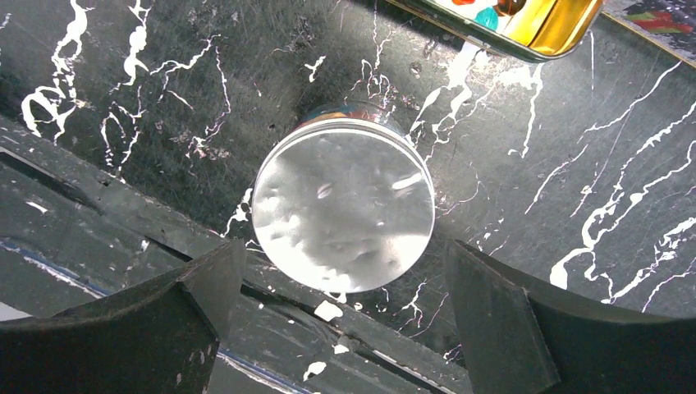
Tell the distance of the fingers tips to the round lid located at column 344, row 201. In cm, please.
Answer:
~2.1 centimeters
